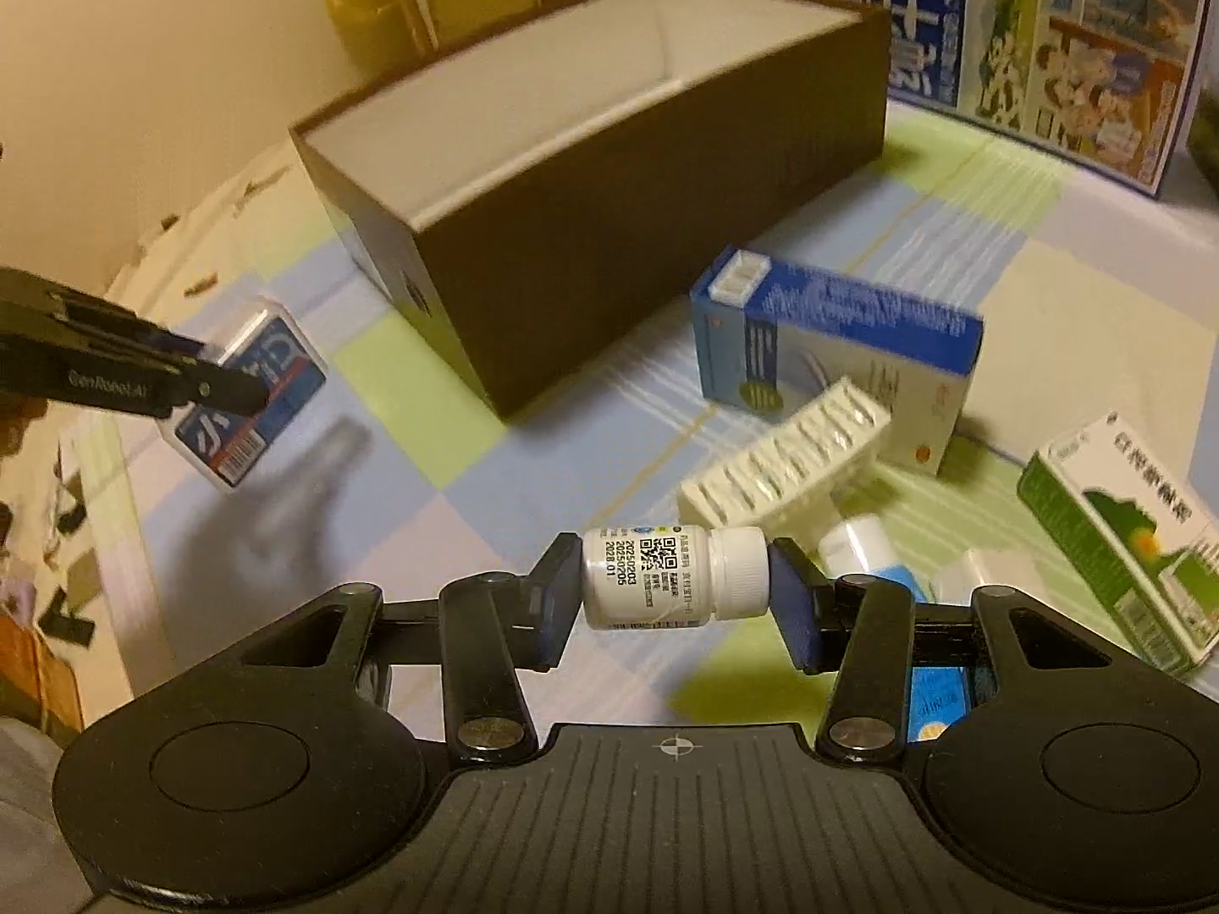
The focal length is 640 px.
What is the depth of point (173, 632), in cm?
24.1
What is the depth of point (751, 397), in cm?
29.1
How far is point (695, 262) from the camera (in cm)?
35.8
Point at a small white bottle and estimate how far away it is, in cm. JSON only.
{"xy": [679, 575], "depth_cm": 13.2}
